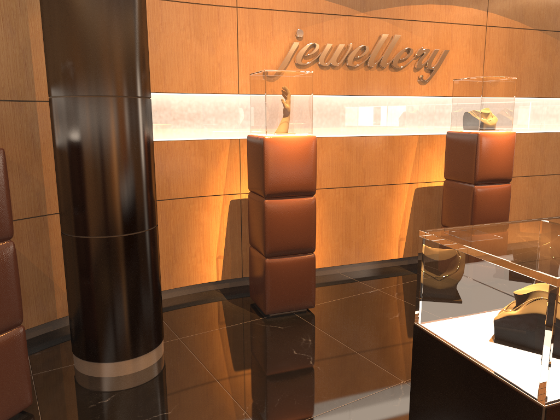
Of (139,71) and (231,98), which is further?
(231,98)

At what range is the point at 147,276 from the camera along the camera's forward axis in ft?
10.4

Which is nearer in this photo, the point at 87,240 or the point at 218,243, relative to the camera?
the point at 87,240

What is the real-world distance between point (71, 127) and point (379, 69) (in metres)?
3.15

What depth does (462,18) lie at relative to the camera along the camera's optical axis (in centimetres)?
511

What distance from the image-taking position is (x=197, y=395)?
9.61 feet

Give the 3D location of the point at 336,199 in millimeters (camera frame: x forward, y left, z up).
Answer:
(4958, -573, 109)

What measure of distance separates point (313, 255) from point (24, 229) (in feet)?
7.27

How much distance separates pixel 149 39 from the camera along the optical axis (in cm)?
398

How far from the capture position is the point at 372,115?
4.94 metres

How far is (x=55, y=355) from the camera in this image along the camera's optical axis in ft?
11.3

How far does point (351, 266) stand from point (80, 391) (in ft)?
10.0

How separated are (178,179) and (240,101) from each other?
91 cm

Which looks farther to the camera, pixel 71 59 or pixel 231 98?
pixel 231 98

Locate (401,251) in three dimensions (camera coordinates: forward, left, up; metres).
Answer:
(5.36, -1.34, -0.46)

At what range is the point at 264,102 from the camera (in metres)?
3.73

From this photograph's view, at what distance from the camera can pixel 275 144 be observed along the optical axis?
377cm

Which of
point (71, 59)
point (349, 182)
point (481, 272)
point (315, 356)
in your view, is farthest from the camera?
point (349, 182)

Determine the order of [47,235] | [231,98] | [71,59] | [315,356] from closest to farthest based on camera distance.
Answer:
[71,59], [315,356], [47,235], [231,98]

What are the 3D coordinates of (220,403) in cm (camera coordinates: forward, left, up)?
(284, 35, -113)

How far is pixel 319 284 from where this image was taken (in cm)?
484

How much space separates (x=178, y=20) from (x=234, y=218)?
5.93 feet

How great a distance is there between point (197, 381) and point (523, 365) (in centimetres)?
217
